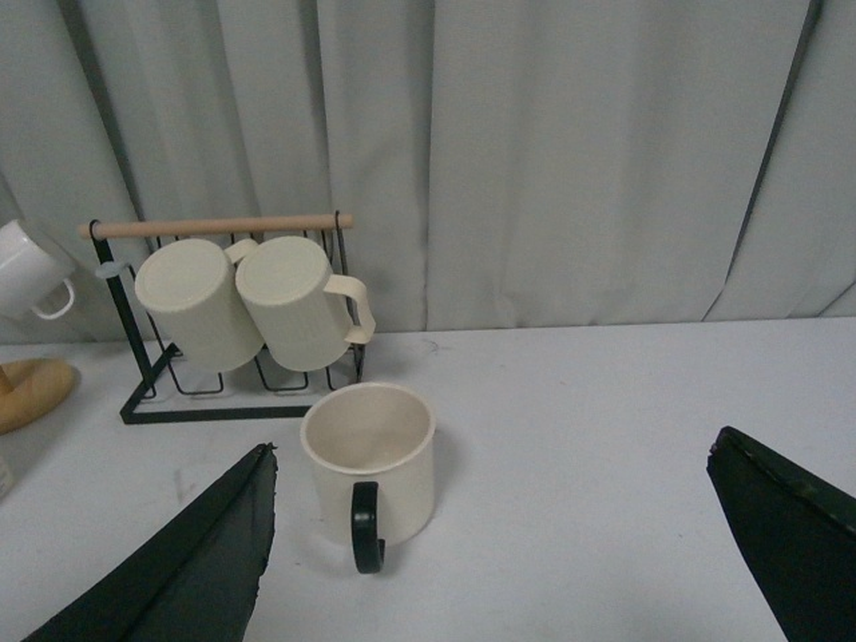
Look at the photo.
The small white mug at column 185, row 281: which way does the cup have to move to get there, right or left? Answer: Left
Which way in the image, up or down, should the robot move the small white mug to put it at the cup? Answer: Down
